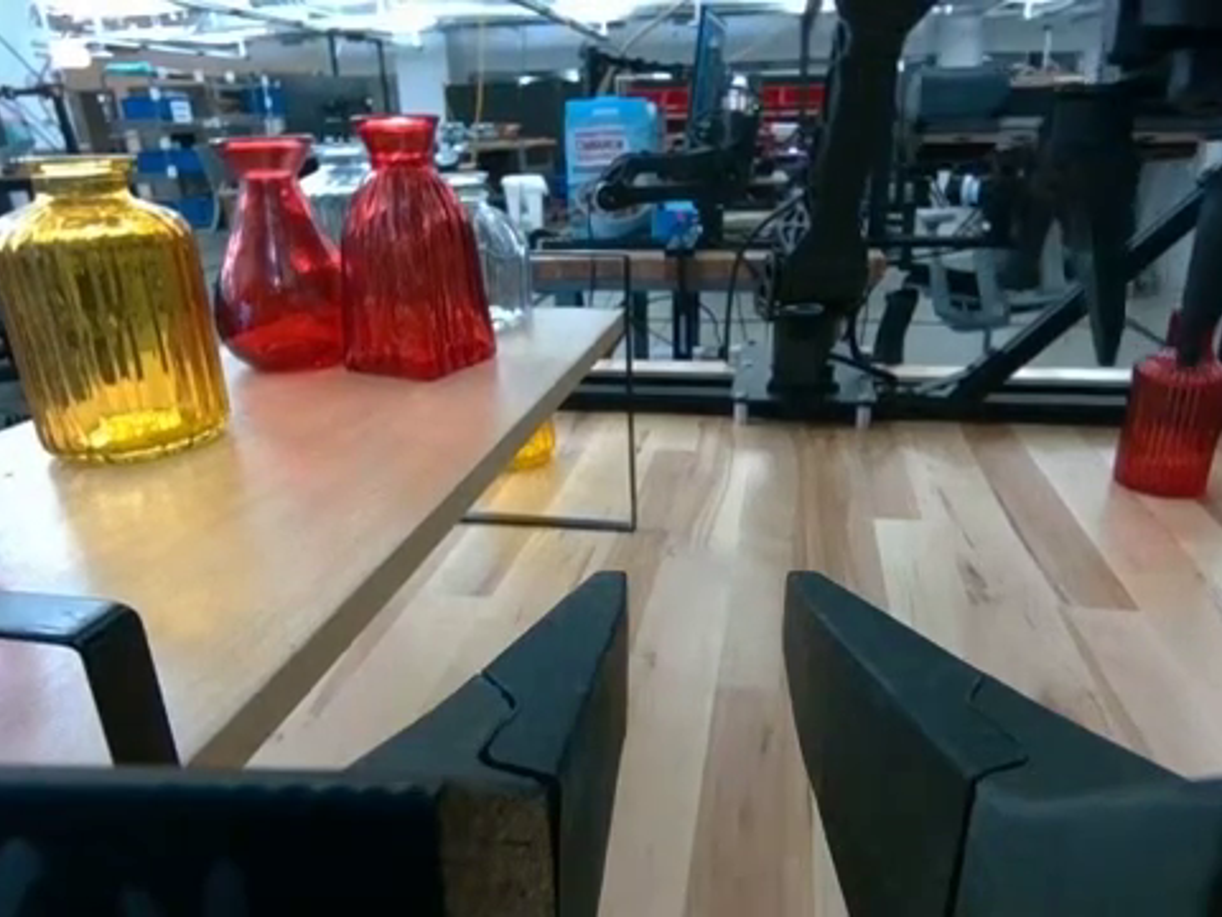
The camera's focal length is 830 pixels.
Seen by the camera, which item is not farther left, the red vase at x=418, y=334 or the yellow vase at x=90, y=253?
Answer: the red vase
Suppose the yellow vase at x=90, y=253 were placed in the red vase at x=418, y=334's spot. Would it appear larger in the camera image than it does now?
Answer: no
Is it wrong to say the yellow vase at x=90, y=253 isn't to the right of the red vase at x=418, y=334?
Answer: no
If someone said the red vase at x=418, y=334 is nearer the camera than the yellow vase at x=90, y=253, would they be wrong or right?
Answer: wrong
